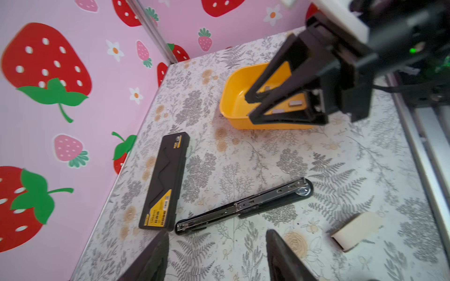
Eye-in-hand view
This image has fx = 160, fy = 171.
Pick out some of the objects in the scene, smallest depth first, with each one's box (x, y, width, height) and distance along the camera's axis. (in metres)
- white eraser block: [331, 212, 52, 40]; 0.224 m
- black rectangular box: [139, 132, 51, 99]; 0.374 m

